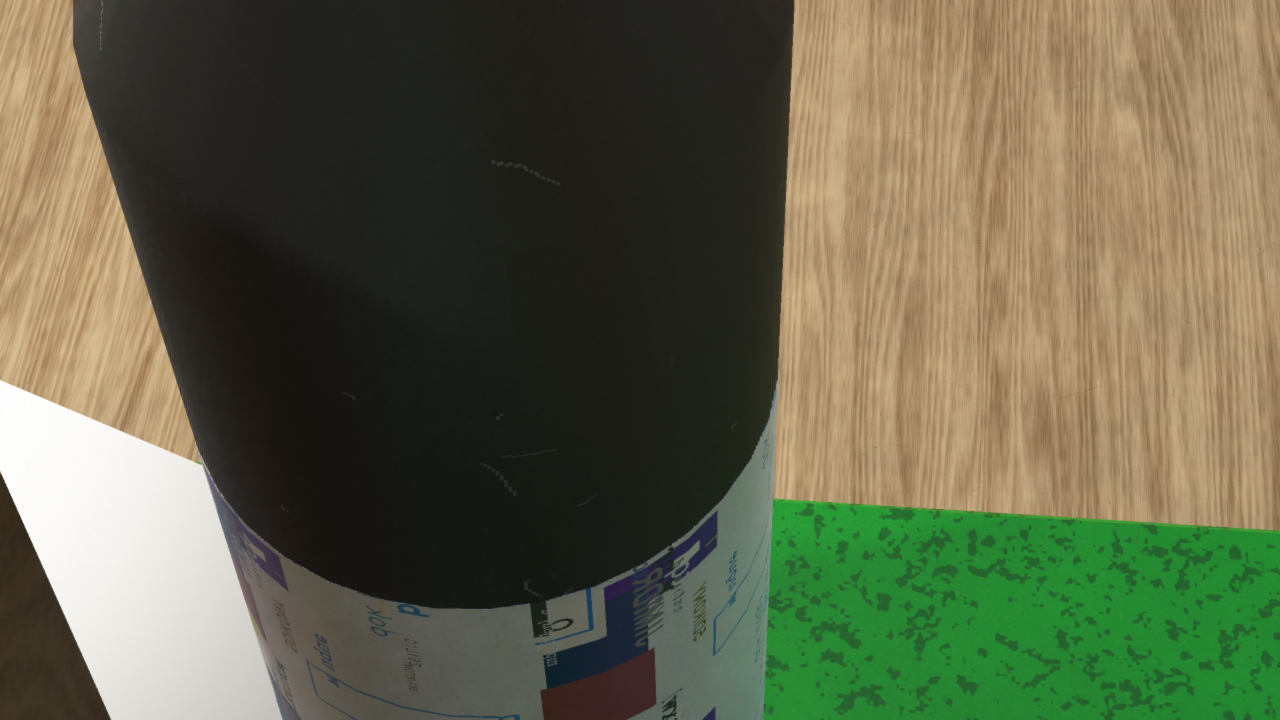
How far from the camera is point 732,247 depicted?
0.957 ft

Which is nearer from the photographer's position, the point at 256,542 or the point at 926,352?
the point at 256,542

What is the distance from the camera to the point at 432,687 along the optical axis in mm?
347

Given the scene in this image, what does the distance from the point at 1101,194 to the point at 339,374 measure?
1.319 meters

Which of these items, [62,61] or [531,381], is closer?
[531,381]

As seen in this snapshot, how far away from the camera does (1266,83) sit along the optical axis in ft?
5.273

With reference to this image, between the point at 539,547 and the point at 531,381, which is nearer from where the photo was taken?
the point at 531,381

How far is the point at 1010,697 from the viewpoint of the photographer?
19.38 inches

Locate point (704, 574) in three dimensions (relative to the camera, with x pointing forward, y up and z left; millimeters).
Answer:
(348, -31, -9)

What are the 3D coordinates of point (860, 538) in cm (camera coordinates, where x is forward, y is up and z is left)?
(51.5, -3.9, -4.8)

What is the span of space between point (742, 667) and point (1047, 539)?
14.4 cm

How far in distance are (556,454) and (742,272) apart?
0.033m

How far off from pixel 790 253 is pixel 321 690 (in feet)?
3.876

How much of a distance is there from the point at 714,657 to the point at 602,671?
0.029 meters

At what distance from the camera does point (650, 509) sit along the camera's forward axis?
1.052 feet

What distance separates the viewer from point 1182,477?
1.426 meters

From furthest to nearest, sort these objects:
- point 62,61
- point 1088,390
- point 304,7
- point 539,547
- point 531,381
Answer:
point 62,61 > point 1088,390 > point 539,547 > point 531,381 > point 304,7

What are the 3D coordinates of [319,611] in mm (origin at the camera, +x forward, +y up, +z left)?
(340, -36, 46)

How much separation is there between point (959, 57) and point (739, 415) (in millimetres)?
1335

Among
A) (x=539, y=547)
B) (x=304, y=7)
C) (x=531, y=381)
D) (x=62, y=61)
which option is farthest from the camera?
(x=62, y=61)

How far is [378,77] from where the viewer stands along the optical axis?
0.254 meters

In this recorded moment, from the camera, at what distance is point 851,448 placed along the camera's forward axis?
1443 mm

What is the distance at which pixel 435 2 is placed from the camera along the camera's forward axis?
9.86 inches
